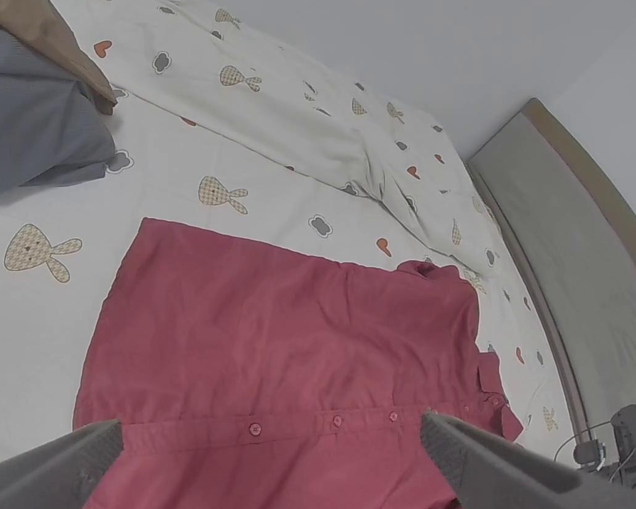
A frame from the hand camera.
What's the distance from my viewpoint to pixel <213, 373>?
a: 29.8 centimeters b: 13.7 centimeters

a

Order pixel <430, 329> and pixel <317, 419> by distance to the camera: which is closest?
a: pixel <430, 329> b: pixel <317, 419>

b

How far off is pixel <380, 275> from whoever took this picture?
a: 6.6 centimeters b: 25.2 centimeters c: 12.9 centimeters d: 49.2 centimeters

d

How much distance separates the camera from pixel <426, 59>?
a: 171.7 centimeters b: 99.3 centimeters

b

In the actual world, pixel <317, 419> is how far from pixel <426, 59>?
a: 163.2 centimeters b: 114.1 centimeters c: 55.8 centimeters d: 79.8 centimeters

b

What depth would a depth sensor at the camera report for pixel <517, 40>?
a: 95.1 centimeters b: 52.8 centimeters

a

